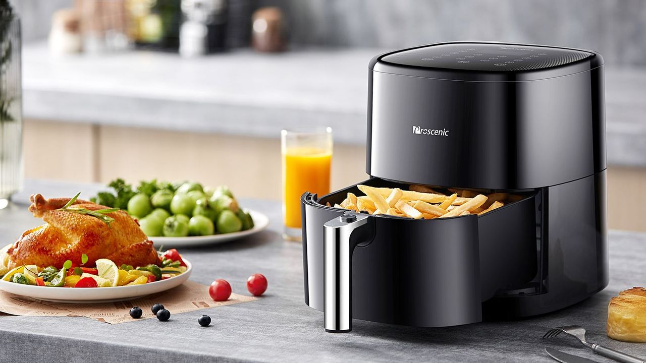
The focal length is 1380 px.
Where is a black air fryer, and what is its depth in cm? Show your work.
Location: (477, 153)
Edge pixels: (332, 331), (601, 57)
Span in the image = √((601 − 332)² + (331 − 57)²) = 384 px
Real span ≈ 41.9 cm
Depth = focal length × real span ÷ span in the image = 1380 × 41.9 ÷ 384 = 150.6 cm
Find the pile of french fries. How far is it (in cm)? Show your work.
Location: (420, 202)
Edge pixels: (327, 204), (503, 202)
Span in the image = √((503 − 327)² + (204 − 202)²) = 176 px
Real span ≈ 19.1 cm
Depth = focal length × real span ÷ span in the image = 1380 × 19.1 ÷ 176 = 149.8 cm
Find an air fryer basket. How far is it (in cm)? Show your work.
Location: (428, 259)
Edge pixels: (304, 264), (538, 255)
Span in the image = √((538 − 304)² + (264 − 255)²) = 234 px
Real span ≈ 24.5 cm
Depth = focal length × real span ÷ span in the image = 1380 × 24.5 ÷ 234 = 144.5 cm
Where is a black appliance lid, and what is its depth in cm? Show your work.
Location: (486, 61)
Edge pixels: (371, 62), (602, 61)
Span in the image = √((602 − 371)² + (62 − 61)²) = 231 px
Real span ≈ 25.8 cm
Depth = focal length × real span ÷ span in the image = 1380 × 25.8 ÷ 231 = 154.1 cm
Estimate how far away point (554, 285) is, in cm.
153.8
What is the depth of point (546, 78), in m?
1.493
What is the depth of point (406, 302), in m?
1.429
